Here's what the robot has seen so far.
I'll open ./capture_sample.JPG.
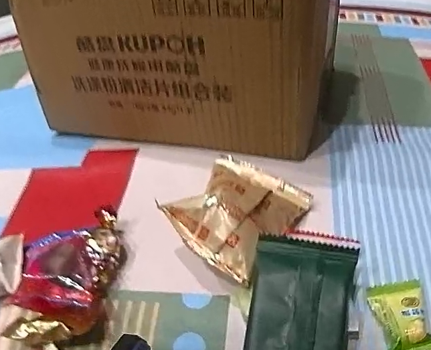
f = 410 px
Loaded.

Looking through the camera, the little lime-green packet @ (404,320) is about 179 millimetres away.
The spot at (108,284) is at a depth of 239 millimetres.
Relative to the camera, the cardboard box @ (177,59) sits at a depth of 262 millimetres.
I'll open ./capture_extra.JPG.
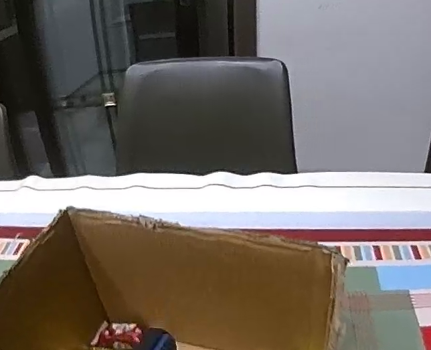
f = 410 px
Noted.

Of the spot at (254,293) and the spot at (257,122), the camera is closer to the spot at (254,293).
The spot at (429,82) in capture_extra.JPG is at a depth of 1180 millimetres.
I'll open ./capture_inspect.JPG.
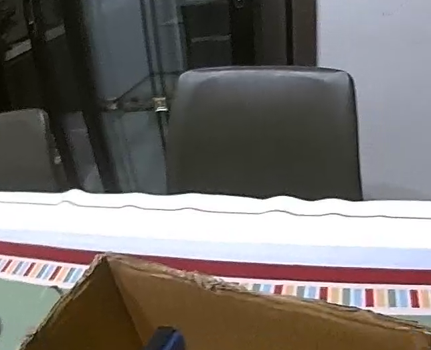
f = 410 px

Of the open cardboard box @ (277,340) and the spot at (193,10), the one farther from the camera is the spot at (193,10).
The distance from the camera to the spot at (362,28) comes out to 1071 millimetres.
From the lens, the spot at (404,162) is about 1235 millimetres away.
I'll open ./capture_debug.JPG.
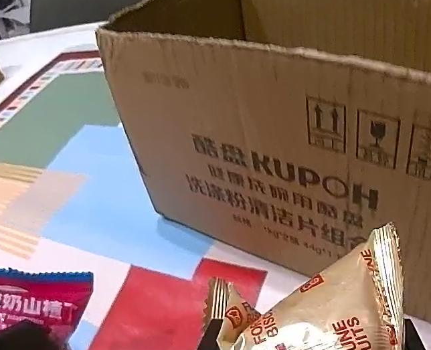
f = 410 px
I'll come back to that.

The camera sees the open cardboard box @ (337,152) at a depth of 164 millimetres.
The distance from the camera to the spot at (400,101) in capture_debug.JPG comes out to 131 millimetres.
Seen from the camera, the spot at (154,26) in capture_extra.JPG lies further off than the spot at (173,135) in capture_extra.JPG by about 509 millimetres.
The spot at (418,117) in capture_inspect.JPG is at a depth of 1147 millimetres.
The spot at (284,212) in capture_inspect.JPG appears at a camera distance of 553 millimetres.
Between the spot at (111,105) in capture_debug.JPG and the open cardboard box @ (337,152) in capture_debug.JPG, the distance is 373 millimetres.
